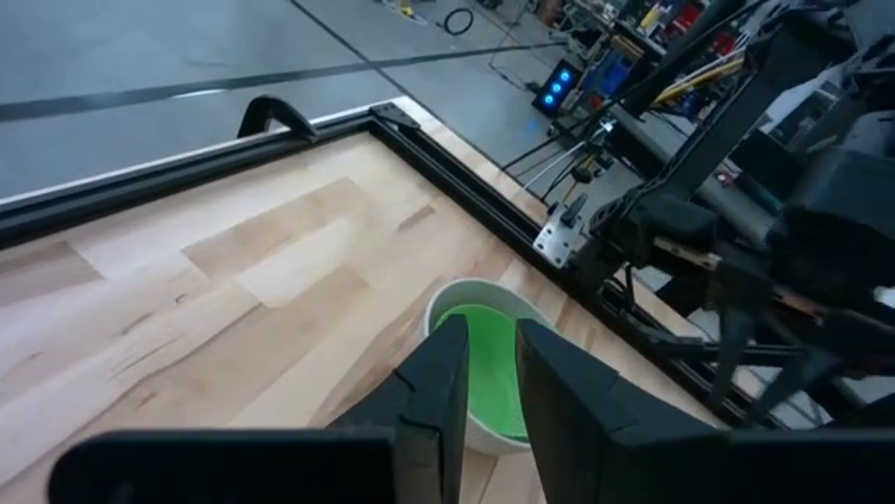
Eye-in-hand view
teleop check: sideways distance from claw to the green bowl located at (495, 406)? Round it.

Compared with the fingertips, the green bowl located at (495, 406) sits off to the side by 0.03 meters right.

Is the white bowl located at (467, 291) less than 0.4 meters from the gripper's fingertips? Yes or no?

Yes.

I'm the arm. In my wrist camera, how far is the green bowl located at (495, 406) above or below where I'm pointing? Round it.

The gripper's vertical error to the green bowl located at (495, 406), expressed in its own frame, is 0.20 meters down.

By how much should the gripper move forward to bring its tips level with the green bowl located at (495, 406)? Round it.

Projected onto the approach axis, the distance from the fingertips to the green bowl located at (495, 406) comes to 0.23 meters.

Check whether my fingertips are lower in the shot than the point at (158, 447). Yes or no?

No.

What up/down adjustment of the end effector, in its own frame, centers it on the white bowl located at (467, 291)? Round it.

The up/down offset of the white bowl located at (467, 291) from the tool axis, in the gripper frame, is 0.11 meters down.

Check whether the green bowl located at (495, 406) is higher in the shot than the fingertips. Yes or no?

No.

